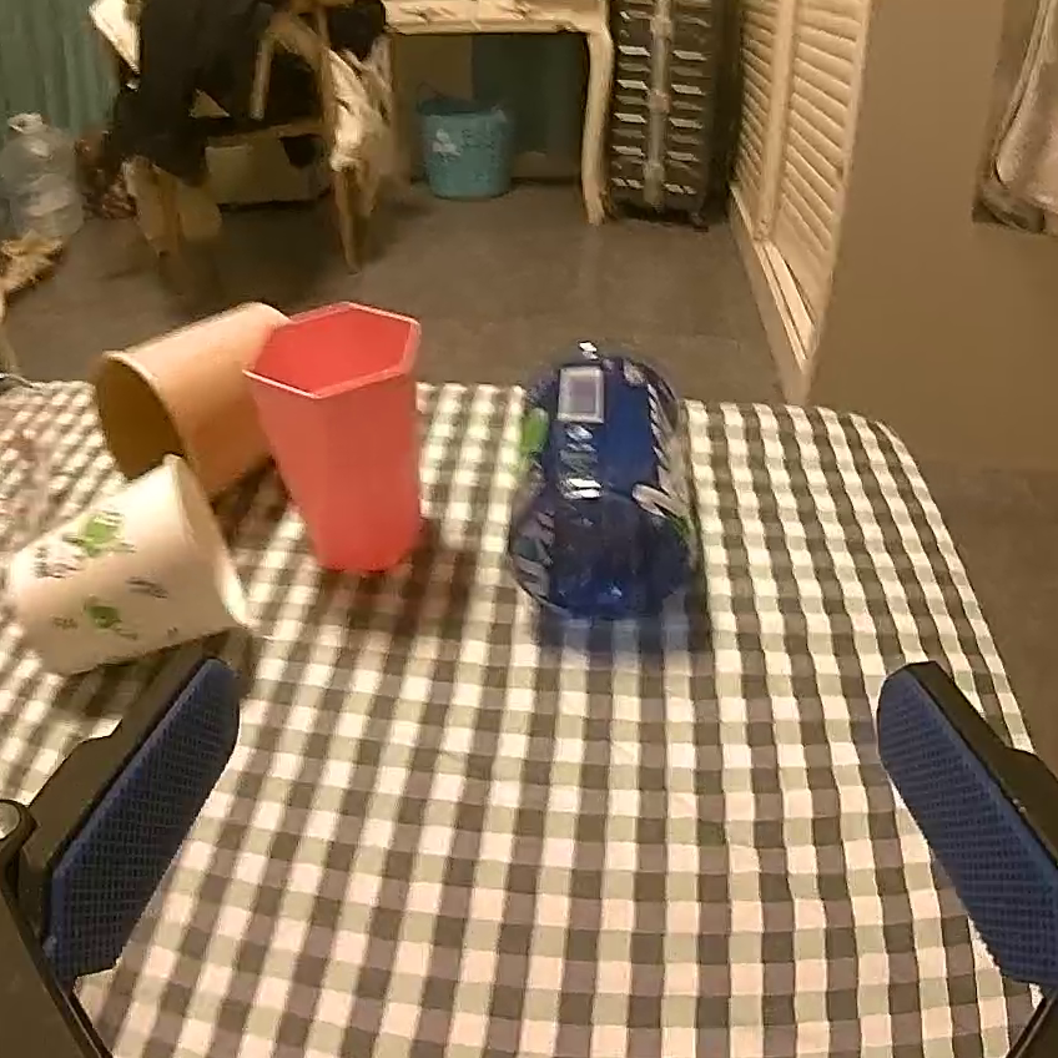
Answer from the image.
**Question:** If the blue cup at [606, 494] rolls and bumps the pink cup at [344, 451], does the pink cup at [344, 451] get pushed right or left as the camera sees it?
A: right
B: left
**Answer:** B

**Question:** If a laser pointer held at the pink cup at [344, 451] put its dot on the blue cup at [606, 494], in which direction across the image was it shining, right or left?
A: right
B: left
**Answer:** A

